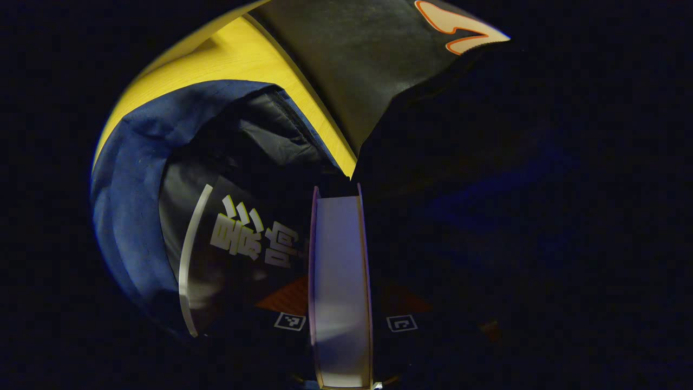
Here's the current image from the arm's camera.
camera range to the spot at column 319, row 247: 3.7 inches
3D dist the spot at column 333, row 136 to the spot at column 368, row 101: 5.3 inches
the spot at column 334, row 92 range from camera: 13.4 inches
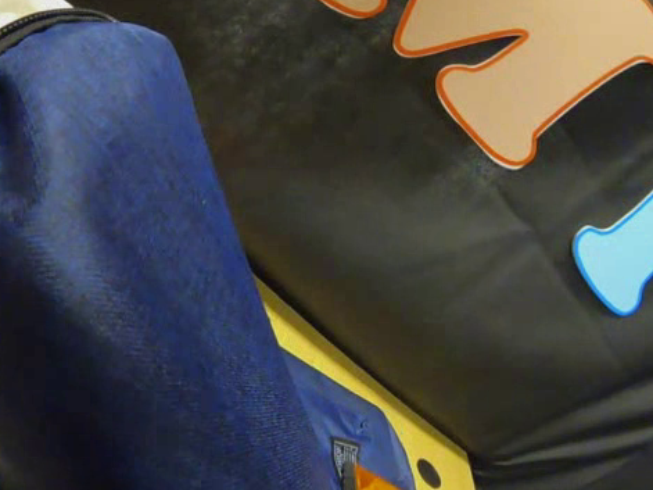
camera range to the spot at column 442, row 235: 18.0 inches
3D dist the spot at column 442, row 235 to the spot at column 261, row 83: 10.0 inches
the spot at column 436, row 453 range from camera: 21.6 inches
